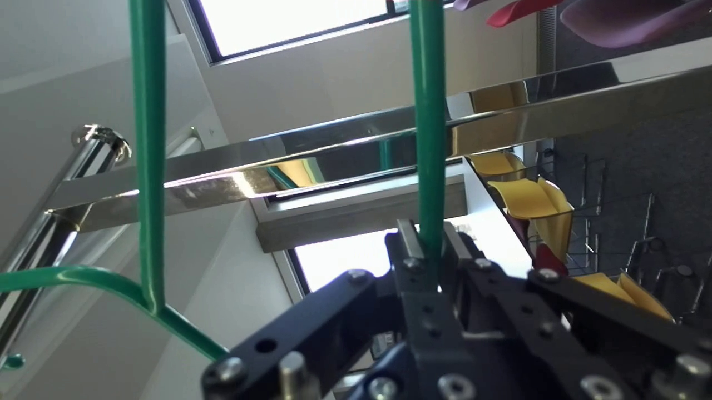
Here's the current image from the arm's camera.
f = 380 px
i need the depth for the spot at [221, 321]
roughly 111.4 in
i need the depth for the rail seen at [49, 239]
roughly 8.3 in
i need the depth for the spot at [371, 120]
roughly 8.1 in
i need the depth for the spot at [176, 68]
roughly 81.0 in
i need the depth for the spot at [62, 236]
roughly 8.5 in
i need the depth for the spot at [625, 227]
roughly 95.6 in
